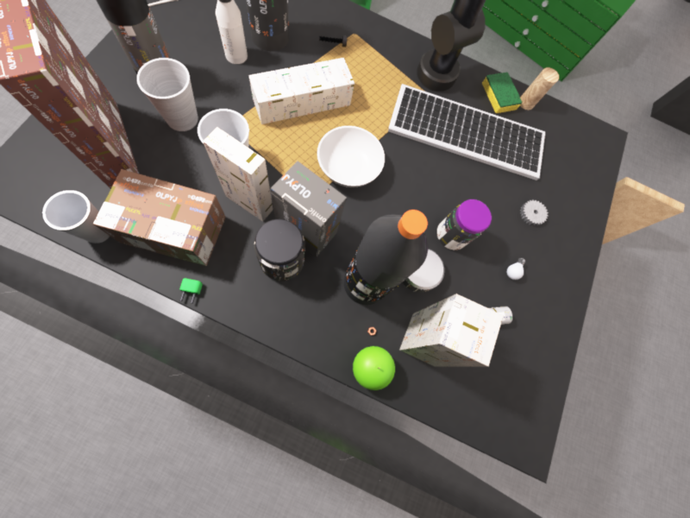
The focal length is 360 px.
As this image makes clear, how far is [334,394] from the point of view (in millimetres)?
1434

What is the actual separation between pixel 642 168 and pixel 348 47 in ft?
6.399

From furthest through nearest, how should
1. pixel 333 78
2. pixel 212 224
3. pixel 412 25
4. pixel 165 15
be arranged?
pixel 412 25 > pixel 165 15 > pixel 333 78 > pixel 212 224

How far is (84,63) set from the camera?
622 mm

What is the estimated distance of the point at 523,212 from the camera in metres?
0.786

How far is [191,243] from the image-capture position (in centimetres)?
58.8

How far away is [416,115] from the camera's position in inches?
31.94

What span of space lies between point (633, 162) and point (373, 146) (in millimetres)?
1960

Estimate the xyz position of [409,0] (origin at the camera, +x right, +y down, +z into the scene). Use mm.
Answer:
(377, -1515, 2105)

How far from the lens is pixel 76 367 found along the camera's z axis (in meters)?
1.348

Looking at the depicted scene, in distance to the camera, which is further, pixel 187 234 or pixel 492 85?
pixel 492 85

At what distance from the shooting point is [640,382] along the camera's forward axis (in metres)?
1.609

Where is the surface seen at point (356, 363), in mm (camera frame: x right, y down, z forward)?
(20, 178, 611)

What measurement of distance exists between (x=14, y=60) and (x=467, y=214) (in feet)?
2.236

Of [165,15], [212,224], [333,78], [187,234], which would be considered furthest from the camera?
[165,15]

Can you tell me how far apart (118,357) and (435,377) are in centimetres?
52.8

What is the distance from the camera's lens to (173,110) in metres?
0.677

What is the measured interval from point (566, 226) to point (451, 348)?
1.665 feet

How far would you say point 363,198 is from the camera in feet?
2.478

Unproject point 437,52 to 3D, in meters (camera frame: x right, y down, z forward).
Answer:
(0.205, -0.458, 0.795)

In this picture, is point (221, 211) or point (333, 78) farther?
point (333, 78)

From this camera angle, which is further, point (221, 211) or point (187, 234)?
point (221, 211)

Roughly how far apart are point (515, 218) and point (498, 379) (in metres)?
0.344
